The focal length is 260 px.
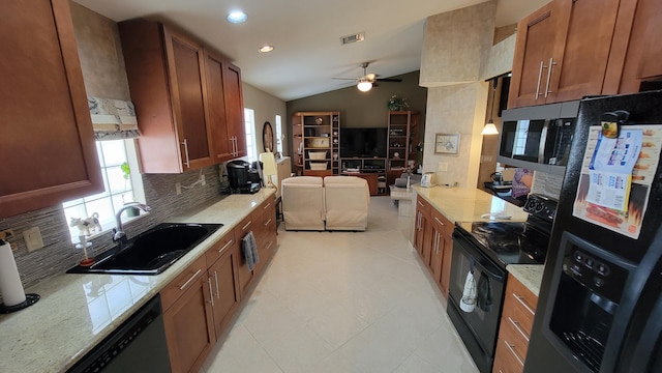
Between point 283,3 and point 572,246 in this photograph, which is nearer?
point 572,246

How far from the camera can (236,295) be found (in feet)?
7.47

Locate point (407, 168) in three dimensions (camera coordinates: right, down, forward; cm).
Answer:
(204, -49, 691)

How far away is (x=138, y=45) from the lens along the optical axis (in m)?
1.72

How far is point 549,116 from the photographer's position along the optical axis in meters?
1.42

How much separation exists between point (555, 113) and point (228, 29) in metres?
2.34

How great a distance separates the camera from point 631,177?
752 mm

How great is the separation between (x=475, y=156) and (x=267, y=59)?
2.79 metres

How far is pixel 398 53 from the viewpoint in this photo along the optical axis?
4.47 meters

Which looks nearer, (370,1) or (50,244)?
(50,244)

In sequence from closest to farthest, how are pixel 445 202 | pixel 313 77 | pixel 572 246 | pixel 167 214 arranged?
1. pixel 572 246
2. pixel 167 214
3. pixel 445 202
4. pixel 313 77

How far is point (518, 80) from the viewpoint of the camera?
69.2 inches

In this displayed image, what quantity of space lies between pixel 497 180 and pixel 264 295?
3957 mm

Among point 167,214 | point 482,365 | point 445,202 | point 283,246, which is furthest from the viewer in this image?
point 283,246

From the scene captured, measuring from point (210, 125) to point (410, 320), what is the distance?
97.5 inches

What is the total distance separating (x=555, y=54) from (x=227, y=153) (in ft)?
8.73

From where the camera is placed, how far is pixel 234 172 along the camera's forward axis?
10.3 ft

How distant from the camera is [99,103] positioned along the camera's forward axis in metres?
1.52

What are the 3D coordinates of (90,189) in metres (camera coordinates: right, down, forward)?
(-1.07, 0.01, 1.15)

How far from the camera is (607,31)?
114cm

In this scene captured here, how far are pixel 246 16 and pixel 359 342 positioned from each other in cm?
266

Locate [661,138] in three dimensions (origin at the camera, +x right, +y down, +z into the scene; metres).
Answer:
(0.89, -0.13, 0.70)

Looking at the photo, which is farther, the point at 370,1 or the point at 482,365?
the point at 370,1
